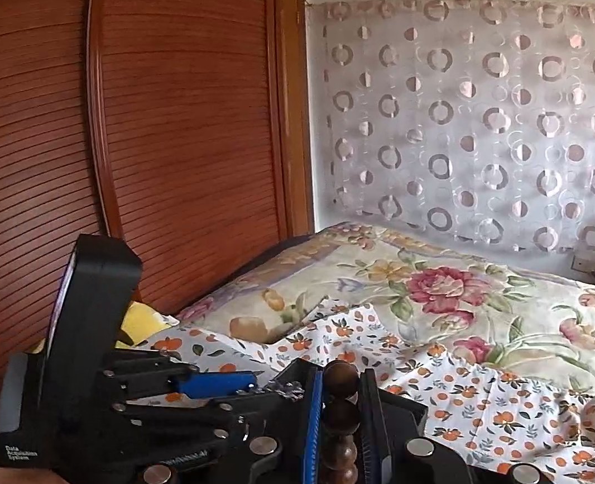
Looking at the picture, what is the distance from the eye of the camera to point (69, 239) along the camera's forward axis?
77.5cm

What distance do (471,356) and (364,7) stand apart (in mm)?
2085

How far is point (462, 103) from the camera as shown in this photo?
165.4cm

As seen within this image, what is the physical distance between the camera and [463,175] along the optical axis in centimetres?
178.3

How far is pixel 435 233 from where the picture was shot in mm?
2001

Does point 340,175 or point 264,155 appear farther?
point 340,175

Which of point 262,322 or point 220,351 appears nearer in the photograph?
point 220,351

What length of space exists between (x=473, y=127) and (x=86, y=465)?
2020mm

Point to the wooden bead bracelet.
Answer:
(339, 454)

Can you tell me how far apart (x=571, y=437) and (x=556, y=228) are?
4.949ft

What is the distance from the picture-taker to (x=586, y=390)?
0.508m

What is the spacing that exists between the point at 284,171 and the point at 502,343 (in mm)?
1015

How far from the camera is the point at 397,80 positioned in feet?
6.036

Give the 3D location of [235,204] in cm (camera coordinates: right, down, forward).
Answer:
(-22.0, -13.6, 121.0)

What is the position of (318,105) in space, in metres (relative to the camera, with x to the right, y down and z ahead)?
(0.123, -0.930, 2.216)

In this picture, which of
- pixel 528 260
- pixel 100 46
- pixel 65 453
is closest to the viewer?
pixel 65 453

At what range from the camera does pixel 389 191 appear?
2.111 metres

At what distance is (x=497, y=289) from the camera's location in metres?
0.962
